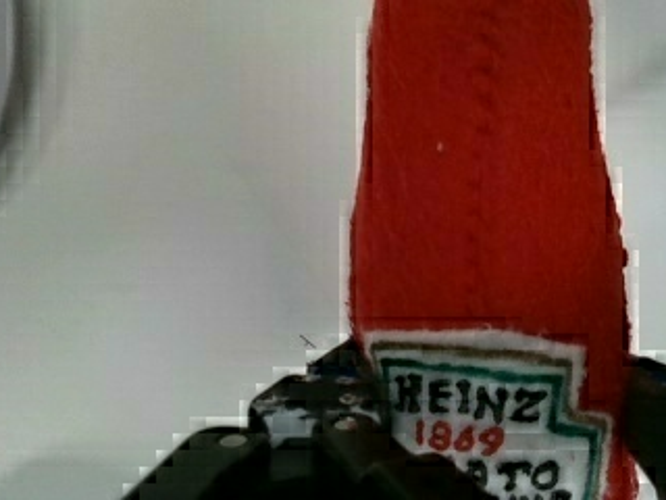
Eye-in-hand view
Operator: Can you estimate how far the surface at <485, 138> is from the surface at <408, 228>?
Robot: 26 mm
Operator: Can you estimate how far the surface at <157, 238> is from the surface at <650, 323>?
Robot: 240 mm
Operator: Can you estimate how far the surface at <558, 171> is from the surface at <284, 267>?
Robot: 190 mm
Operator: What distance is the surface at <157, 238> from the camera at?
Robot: 318 mm
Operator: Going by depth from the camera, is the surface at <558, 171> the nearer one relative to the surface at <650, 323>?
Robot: yes
